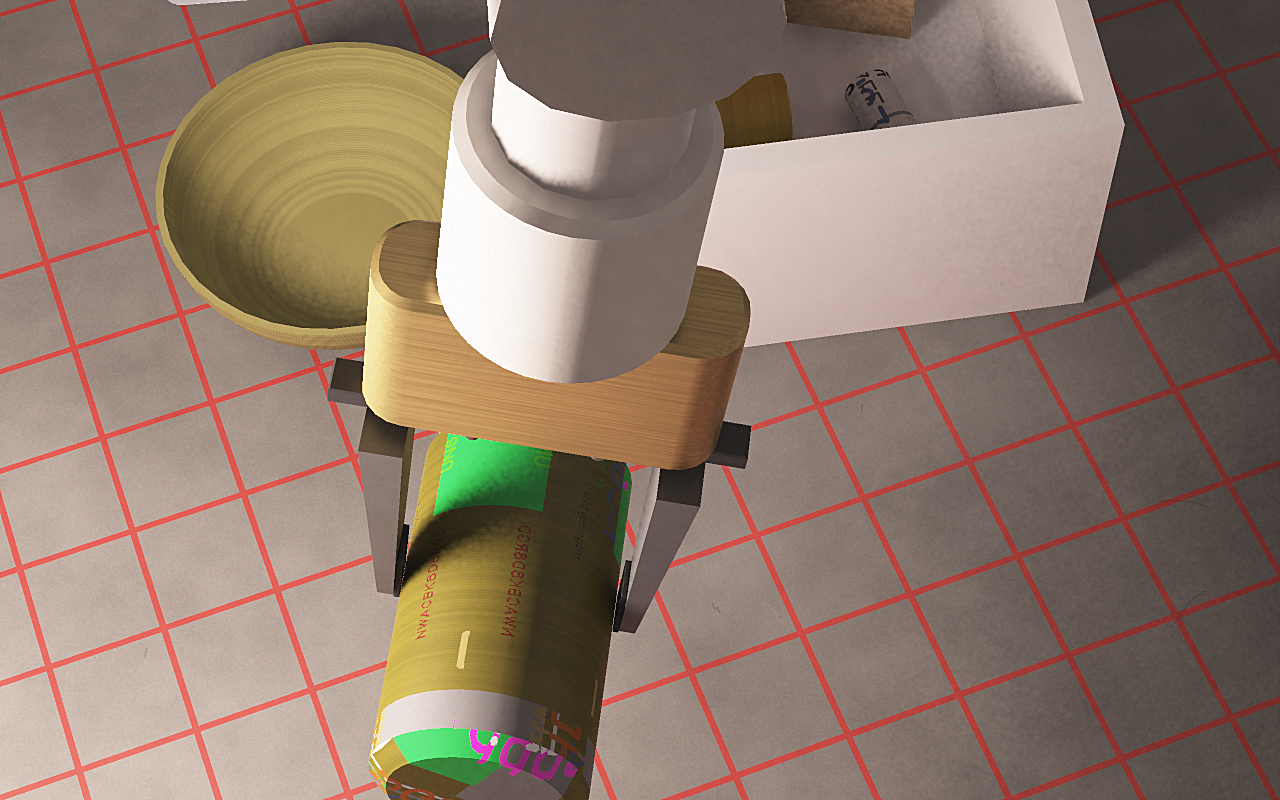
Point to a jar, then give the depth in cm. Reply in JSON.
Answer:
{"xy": [502, 625], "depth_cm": 76.4}

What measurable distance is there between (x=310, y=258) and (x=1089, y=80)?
32.6cm

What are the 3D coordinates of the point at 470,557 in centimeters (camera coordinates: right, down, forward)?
(-4.9, 4.6, 77.8)

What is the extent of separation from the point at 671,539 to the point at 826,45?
467 mm

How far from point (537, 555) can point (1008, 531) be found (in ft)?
1.011

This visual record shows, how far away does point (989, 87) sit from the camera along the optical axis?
3.741 ft

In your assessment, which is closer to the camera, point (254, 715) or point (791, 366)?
point (254, 715)

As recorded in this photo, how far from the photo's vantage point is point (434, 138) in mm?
1109

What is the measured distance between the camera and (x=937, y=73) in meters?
1.145

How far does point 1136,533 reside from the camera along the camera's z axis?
3.387 ft

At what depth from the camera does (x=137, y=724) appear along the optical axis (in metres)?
0.998

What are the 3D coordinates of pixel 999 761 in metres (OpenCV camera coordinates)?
(0.133, 0.133, 0.985)

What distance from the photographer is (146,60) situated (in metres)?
1.159

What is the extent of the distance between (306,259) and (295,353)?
43mm

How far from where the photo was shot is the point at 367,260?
1.099 m

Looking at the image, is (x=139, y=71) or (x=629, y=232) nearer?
(x=629, y=232)

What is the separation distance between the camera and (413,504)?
41.10 inches

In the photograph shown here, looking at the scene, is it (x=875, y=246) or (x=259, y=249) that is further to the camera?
(x=259, y=249)
